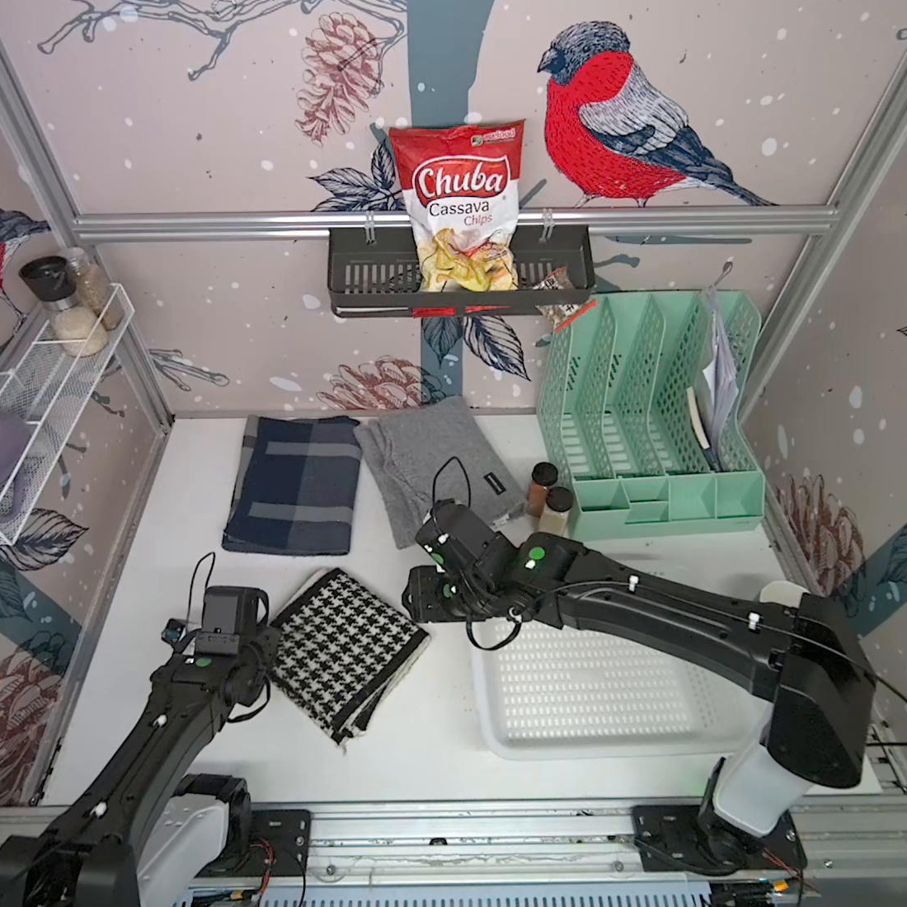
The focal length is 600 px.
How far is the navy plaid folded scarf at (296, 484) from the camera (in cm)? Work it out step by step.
True size ≈ 22.8 cm
Edge pixels: (236, 479), (357, 490)
Size in the image = √((357 - 236)² + (490 - 479)²) = 121 px
Distance from the camera = focal length · true size / size in the image = 600 · 22.8 / 121 = 113.1 cm
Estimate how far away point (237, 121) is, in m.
0.866
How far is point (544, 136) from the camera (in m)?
0.892
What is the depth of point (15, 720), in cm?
83.5
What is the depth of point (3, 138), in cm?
82.2
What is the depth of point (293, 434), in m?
1.180
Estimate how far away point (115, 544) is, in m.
1.101
